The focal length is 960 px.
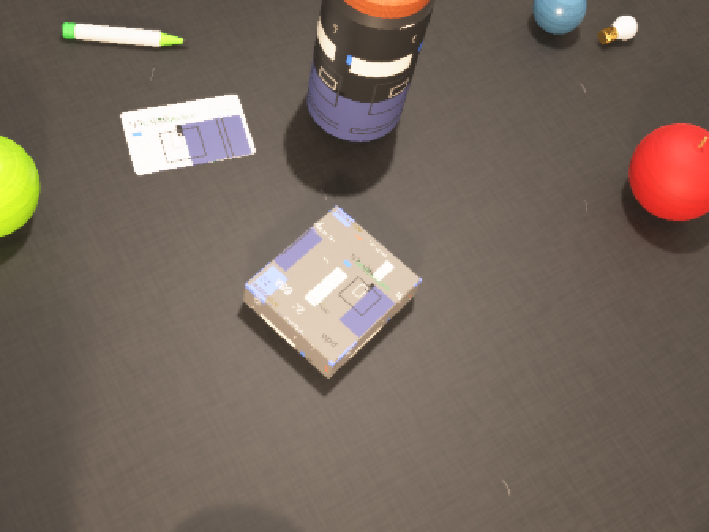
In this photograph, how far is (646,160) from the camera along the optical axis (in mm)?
680

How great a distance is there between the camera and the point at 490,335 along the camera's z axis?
0.652m

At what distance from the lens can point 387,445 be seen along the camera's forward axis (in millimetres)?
606

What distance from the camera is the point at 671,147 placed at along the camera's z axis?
2.201 feet

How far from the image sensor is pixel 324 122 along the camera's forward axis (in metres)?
0.697

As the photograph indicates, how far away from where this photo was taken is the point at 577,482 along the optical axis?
0.612m

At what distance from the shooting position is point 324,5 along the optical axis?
0.617 meters

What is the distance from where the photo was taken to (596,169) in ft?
2.394

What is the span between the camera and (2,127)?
67.4 centimetres
